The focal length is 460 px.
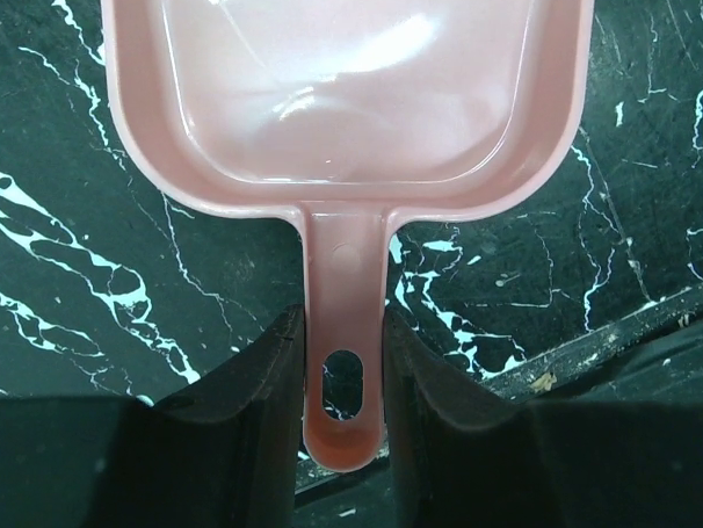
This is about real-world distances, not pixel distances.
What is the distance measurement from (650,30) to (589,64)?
2.1cm

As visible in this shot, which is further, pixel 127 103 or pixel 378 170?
pixel 378 170

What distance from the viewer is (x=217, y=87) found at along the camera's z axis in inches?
5.98

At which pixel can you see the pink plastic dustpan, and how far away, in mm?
(347, 99), 155 mm

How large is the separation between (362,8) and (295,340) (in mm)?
109

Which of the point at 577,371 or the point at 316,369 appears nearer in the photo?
the point at 316,369

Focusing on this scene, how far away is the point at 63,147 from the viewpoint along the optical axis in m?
0.180

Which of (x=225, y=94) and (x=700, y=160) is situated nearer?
(x=225, y=94)

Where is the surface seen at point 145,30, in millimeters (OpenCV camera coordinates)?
(-65, -73, 141)

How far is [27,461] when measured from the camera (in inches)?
1.22

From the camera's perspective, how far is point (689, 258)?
0.194m

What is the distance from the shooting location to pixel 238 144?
0.513 feet

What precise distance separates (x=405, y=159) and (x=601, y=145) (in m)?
0.080

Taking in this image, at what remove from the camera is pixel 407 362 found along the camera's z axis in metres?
0.097

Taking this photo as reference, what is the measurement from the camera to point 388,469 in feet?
0.868

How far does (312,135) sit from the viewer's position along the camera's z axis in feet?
0.515

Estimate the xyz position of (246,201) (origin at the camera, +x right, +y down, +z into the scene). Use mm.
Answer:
(-32, -19, 140)

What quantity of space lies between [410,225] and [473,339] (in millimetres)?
66
